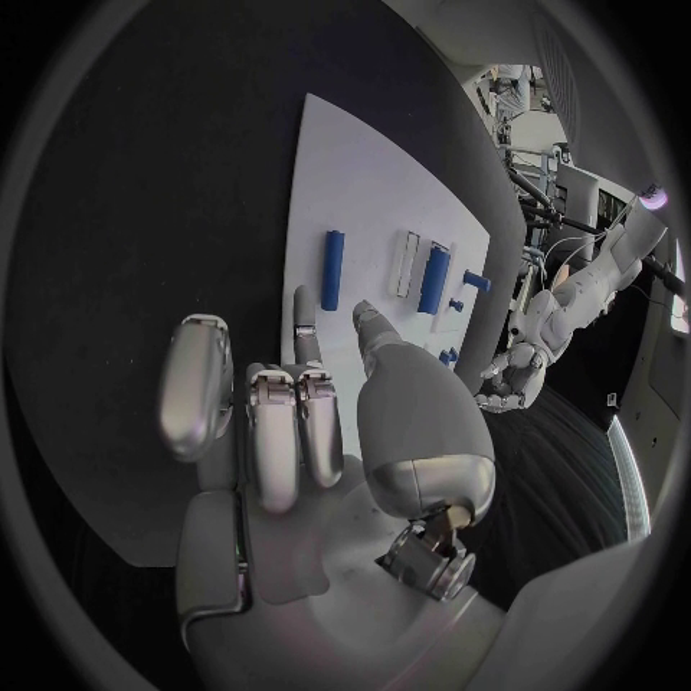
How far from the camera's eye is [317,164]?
0.120 meters

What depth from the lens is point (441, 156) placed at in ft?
0.580

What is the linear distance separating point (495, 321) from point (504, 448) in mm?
647

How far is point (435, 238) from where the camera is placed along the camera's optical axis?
0.213 meters

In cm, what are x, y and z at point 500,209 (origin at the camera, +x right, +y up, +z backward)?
(35.7, 24.5, -30.7)

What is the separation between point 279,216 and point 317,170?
0.132 feet

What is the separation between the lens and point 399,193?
6.53 inches

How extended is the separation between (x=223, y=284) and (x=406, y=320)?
7.98 inches

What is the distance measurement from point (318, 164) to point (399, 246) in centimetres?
10.6

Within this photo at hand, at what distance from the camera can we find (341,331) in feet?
0.618

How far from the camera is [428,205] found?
0.624 ft

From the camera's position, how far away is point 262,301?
142 millimetres

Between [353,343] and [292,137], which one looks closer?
[292,137]

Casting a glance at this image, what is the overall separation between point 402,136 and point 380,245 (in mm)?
98

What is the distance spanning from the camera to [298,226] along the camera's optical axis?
0.131 m

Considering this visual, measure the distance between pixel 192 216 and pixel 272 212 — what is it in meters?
0.057

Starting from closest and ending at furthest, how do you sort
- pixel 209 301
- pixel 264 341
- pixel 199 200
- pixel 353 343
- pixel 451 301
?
1. pixel 199 200
2. pixel 209 301
3. pixel 264 341
4. pixel 353 343
5. pixel 451 301

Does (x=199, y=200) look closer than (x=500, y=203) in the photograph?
Yes

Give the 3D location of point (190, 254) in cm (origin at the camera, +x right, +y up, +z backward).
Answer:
(-10.2, 4.9, -10.2)

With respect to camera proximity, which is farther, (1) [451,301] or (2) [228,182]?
(1) [451,301]

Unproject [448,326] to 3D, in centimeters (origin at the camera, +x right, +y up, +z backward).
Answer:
(17.9, 2.5, -29.4)

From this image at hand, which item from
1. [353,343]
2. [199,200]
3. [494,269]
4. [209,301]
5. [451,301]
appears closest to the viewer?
[199,200]

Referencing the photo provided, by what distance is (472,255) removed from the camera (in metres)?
0.278
